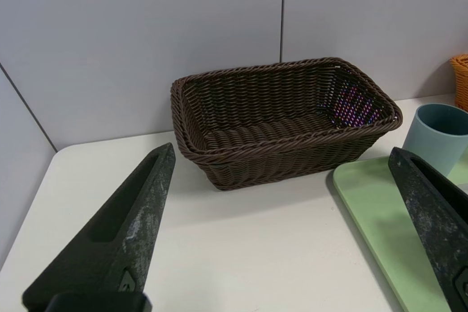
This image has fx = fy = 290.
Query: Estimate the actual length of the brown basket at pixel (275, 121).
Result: 0.294 m.
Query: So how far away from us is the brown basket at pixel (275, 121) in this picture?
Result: 0.523 m.
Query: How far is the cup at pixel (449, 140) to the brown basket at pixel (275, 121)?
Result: 0.273 m.
